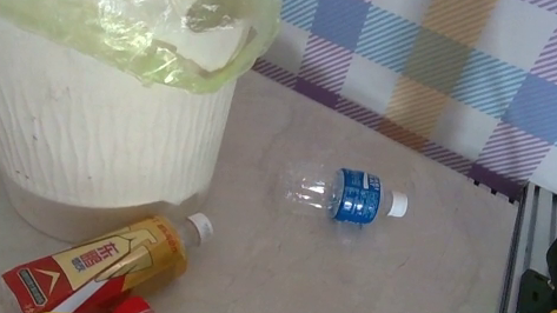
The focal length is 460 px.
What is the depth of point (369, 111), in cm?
83.3
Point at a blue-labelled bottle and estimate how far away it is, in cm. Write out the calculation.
Position in the image: (352, 195)
Edge pixels: (282, 186), (407, 204)
Size in the image = sqrt((407 - 282)^2 + (204 - 186)^2) = 126 px
Actual size: about 15.9 cm
Distance from the camera = focal length * actual size / size in the image = 460 * 15.9 / 126 = 58.0 cm
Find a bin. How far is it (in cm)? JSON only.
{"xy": [108, 28], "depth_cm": 29.5}
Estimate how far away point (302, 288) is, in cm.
48.6
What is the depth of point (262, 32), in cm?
39.1
